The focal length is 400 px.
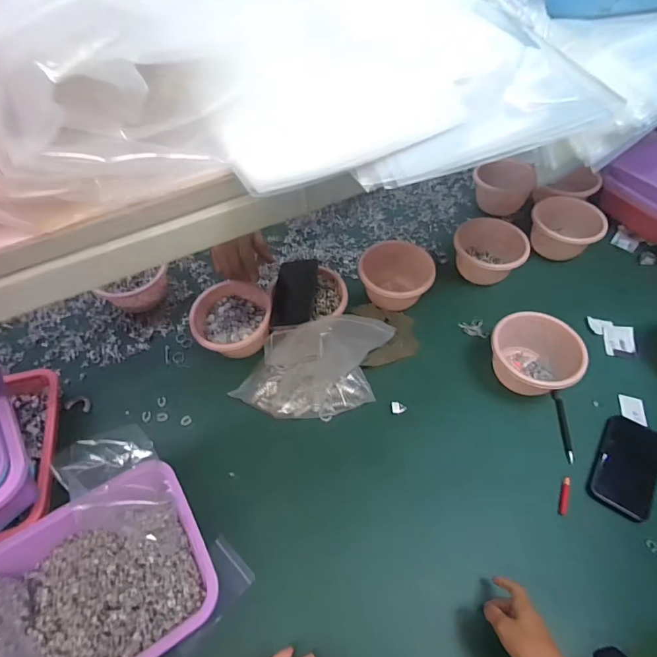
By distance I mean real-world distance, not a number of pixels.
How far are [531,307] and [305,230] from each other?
53.4 centimetres

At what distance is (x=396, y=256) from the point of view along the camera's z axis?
832 mm

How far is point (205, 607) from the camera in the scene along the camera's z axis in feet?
1.56

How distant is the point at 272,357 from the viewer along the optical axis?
26.32 inches

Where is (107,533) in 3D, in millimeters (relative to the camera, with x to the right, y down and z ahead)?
(-294, 273, 529)

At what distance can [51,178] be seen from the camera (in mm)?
254

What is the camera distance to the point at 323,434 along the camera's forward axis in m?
0.71

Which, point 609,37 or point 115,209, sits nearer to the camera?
point 115,209

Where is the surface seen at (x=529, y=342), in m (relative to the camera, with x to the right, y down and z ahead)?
(0.372, 0.026, 0.739)

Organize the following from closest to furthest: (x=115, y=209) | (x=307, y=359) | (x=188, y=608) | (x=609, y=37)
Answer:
(x=115, y=209)
(x=609, y=37)
(x=188, y=608)
(x=307, y=359)

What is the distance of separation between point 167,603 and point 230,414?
27.5 centimetres

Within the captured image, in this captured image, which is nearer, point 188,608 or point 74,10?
point 74,10

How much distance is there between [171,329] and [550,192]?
917 millimetres

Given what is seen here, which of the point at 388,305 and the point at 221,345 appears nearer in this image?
the point at 221,345

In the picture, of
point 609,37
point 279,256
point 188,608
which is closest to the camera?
point 609,37

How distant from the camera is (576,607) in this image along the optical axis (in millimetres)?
545

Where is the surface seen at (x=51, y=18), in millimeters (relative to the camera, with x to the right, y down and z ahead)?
(-140, -157, 203)

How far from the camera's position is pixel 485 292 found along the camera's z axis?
84.5cm

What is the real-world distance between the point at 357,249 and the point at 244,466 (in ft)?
1.75

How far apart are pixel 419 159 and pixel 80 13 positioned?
9.33 inches

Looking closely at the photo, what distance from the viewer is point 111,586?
479mm

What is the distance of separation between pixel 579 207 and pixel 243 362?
78.7cm

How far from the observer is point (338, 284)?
75.5cm
